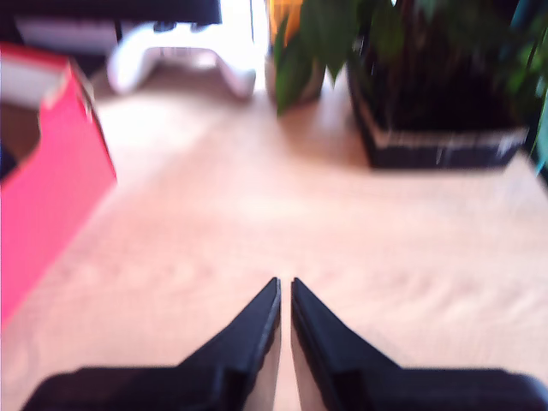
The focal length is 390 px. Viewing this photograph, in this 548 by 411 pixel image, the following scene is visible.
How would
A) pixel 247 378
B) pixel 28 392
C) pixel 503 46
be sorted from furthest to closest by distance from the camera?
pixel 503 46 > pixel 28 392 > pixel 247 378

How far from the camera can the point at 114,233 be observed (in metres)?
0.29

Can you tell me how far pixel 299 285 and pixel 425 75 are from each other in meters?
0.29

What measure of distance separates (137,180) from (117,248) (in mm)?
72

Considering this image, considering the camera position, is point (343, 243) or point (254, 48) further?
point (254, 48)

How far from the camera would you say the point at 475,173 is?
0.34m

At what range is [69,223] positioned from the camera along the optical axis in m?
0.28

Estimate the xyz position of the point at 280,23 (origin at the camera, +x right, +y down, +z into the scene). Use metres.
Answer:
(0.001, -0.160, 0.343)

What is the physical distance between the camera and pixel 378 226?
0.30 m

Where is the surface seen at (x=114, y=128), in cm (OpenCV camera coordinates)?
(-16.1, -7.5, 38.4)

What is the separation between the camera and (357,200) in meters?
0.32

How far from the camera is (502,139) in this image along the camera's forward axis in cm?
30.2

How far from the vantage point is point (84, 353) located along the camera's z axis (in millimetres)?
233

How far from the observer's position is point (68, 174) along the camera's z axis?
26.9cm

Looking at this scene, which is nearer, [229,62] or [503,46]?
[503,46]

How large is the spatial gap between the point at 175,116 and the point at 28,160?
0.18 m

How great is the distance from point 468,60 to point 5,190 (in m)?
0.36

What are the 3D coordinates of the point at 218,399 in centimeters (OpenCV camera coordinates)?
(-0.8, 2.6, 5.2)

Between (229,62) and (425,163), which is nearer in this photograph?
(425,163)

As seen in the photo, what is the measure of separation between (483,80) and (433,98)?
4.8cm

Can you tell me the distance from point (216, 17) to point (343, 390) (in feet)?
0.93

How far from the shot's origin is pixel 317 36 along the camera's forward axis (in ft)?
0.90

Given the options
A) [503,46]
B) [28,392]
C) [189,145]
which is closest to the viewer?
[28,392]
